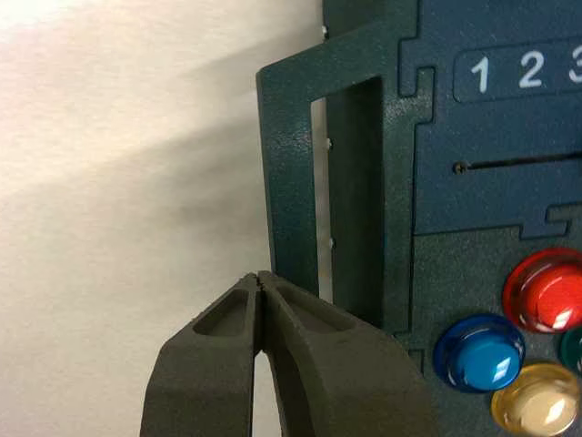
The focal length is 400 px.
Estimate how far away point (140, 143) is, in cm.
19.8
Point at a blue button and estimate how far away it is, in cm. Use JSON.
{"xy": [479, 348], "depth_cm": 12.8}
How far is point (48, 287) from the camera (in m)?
0.220
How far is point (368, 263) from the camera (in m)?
0.138
